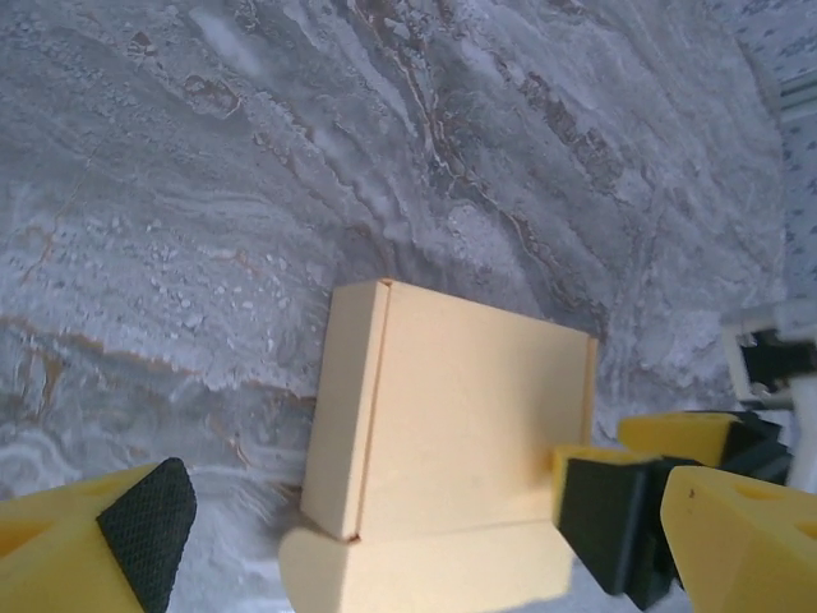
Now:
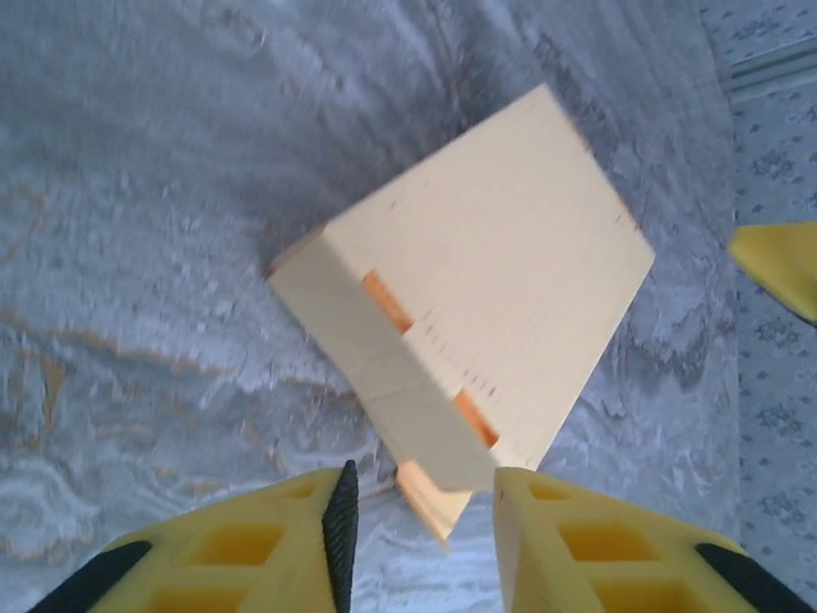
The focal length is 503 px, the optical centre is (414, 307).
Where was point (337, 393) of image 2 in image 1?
[298, 397]
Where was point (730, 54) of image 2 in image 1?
[780, 71]
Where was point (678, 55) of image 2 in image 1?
[704, 78]
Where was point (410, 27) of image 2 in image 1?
[382, 80]
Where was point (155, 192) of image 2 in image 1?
[140, 229]
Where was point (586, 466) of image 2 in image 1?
hidden
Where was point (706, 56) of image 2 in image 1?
[744, 76]
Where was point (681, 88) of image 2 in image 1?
[707, 111]
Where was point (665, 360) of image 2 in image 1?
[684, 386]
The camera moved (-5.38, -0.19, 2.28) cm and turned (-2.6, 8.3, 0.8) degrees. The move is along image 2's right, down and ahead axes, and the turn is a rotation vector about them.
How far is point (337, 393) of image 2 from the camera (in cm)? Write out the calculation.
In image 1: (298, 397)
Lens distortion: small
Without the rotation = (298, 397) rotated by (2.6, -8.3, -0.8) degrees = (220, 379)
Shift in x = 220 - 337 = -117 px
Pixels from centre = 220 - 414 = -194 px
Depth = (focal length · move right - pixels from centre · move ahead) / shift = (503 · (-5.38) - (-194) · 2.28) / (-117) = (-2706.14 - (-442.32)) / (-117) = -2263.82 / (-117) = 19.3 cm
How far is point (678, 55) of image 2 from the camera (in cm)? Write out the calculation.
In image 1: (704, 78)
Lens distortion: small
Without the rotation = (704, 78) rotated by (2.6, -8.3, -0.8) degrees = (616, 63)
Shift in x = 616 - 678 = -62 px
Pixels from centre = 616 - 414 = 202 px
Depth = (focal length · move right - pixels from centre · move ahead) / shift = (503 · (-5.38) - 202 · 2.28) / (-62) = (-2706.14 - 460.56) / (-62) = -3166.7 / (-62) = 51.1 cm
